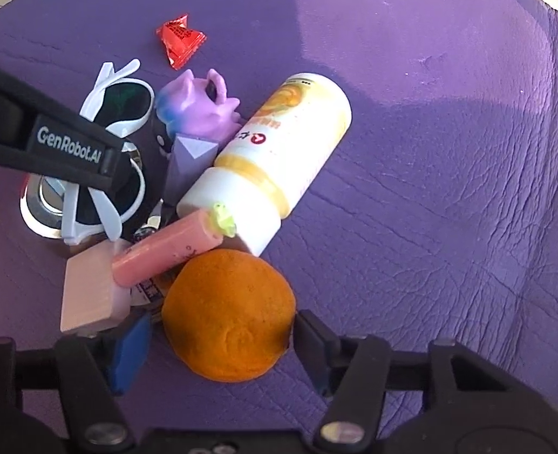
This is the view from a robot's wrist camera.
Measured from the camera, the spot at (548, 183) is 238 mm away.
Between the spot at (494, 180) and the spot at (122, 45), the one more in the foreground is the spot at (494, 180).
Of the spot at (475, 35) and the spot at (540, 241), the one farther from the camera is the spot at (475, 35).
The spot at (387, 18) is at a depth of 324 mm.
